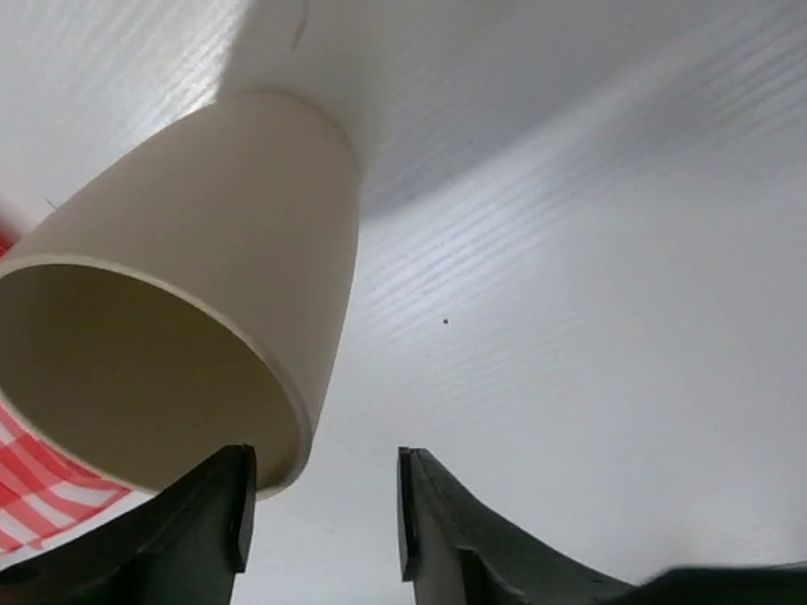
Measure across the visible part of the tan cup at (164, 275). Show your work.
Actual span ≈ 10.1 cm
Edges: (114, 477), (206, 107)
Apparent span = sqrt((206 - 114)^2 + (477 - 107)^2) = 381 px
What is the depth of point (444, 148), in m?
0.187
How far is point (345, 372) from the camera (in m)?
0.269
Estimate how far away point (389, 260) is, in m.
0.222
